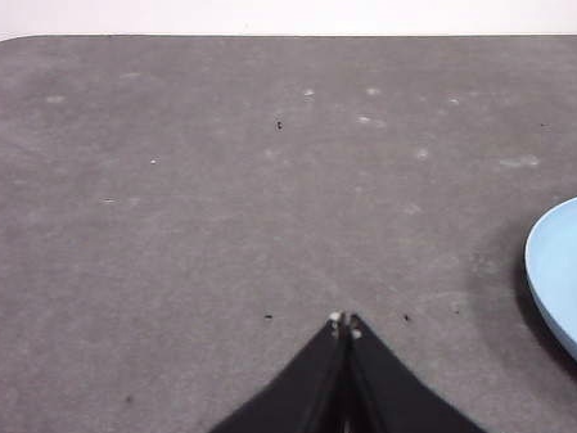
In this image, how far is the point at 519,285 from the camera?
321 millimetres

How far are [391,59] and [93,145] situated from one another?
0.35 meters

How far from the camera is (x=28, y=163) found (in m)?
0.46

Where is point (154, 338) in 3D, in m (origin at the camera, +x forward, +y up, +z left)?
(0.297, -0.060, 0.066)

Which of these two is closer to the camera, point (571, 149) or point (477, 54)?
point (571, 149)

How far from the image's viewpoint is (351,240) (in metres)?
0.36

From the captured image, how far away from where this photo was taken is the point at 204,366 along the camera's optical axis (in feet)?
0.92

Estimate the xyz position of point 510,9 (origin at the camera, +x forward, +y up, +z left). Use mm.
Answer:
(734, 268, -287)

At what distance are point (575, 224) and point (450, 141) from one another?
0.16 meters

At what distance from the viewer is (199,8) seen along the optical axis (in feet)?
2.41

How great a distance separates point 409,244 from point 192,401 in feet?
0.54

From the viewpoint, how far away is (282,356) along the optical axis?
283 millimetres

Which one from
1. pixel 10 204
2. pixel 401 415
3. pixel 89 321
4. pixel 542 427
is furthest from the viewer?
pixel 10 204

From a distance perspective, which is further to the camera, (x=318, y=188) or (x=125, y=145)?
(x=125, y=145)

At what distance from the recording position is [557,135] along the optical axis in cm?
48.8

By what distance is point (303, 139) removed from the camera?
0.49 meters

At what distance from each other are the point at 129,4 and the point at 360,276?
0.55 metres

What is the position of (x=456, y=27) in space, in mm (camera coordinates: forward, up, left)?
(746, 247, -219)

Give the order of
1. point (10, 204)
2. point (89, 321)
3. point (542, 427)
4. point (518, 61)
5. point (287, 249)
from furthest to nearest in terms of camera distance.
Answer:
1. point (518, 61)
2. point (10, 204)
3. point (287, 249)
4. point (89, 321)
5. point (542, 427)

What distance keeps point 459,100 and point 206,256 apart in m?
0.33

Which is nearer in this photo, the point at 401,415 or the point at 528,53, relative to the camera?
the point at 401,415

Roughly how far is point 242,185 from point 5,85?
12.50 inches

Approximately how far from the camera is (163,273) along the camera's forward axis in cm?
34.1
